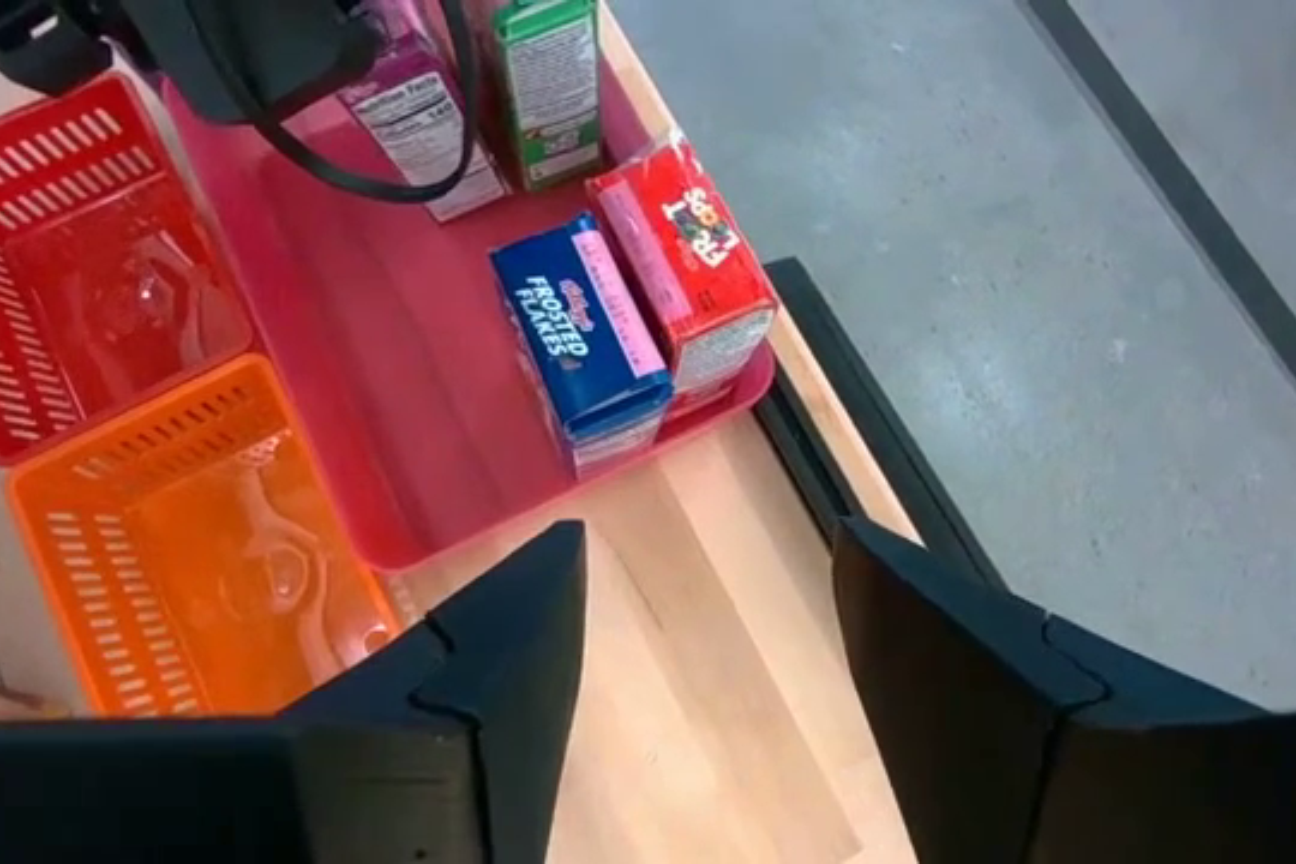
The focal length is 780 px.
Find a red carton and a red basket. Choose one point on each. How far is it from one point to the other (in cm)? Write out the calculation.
Red carton: pixel (690, 253), depth ≈ 26.4 cm
Red basket: pixel (56, 241), depth ≈ 38.7 cm
Offset in the image plane ≈ 31.4 cm
Depth offset = 38.7 - 26.4 = 12.3 cm
Distance = √(offset in the image plane² + depth offset²) = √(31.4² + 12.3²) = 33.7 cm
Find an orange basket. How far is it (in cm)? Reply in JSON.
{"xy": [164, 541], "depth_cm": 35.8}
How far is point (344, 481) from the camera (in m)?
0.319
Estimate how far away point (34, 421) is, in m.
0.337
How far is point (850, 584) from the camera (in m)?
0.101
